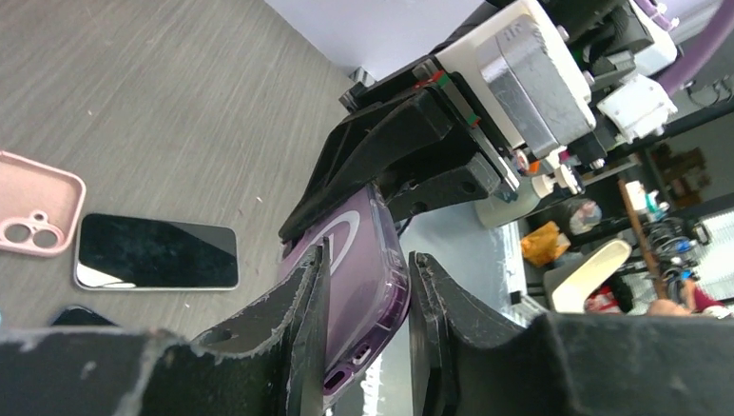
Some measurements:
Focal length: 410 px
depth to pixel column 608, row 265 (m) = 2.246
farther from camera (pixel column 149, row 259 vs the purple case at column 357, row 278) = pixel column 149, row 259
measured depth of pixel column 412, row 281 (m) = 0.116
